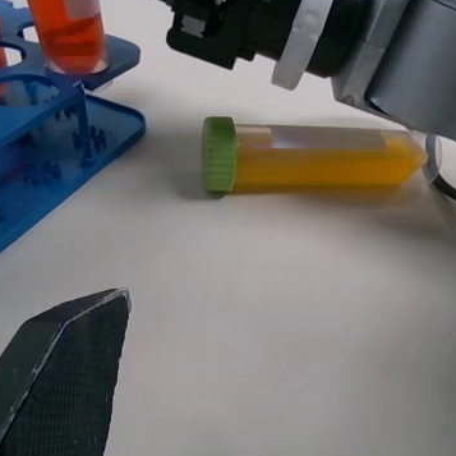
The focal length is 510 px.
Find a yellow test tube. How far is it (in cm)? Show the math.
Pixel: (309, 160)
Opposite edges: (202, 157), (424, 157)
Span in pixels = 424 - 202 = 222 px
Physical span: about 10.9 cm
Depth = focal length * physical span / span in pixels = 510 * 10.9 / 222 = 25.0 cm
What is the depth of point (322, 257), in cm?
22.1
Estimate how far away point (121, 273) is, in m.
0.20
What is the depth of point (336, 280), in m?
0.21
